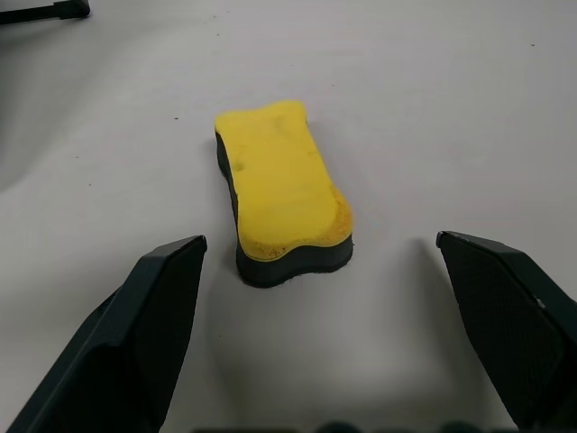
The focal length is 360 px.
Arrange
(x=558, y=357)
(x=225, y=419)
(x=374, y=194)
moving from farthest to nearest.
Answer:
(x=374, y=194) > (x=225, y=419) > (x=558, y=357)

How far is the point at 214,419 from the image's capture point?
84 millimetres

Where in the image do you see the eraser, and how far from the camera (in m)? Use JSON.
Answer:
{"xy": [281, 191], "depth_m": 0.107}

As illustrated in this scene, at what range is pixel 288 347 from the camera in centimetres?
9.5

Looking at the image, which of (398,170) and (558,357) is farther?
(398,170)

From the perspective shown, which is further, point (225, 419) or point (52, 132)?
point (52, 132)

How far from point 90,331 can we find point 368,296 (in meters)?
0.07

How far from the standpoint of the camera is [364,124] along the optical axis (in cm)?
15.0

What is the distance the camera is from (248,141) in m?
0.12

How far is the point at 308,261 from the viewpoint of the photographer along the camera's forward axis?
0.337 ft

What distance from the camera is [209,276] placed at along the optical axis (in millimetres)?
110

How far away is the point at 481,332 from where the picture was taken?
79 mm

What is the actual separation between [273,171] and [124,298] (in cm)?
6.1

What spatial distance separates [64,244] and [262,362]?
0.08 m

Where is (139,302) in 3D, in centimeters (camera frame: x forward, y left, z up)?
(6.4, 2.6, -1.6)

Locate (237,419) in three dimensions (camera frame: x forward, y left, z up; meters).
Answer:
(0.084, 0.011, -0.048)

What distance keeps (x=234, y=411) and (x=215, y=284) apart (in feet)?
0.12

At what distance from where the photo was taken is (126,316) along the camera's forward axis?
0.202ft
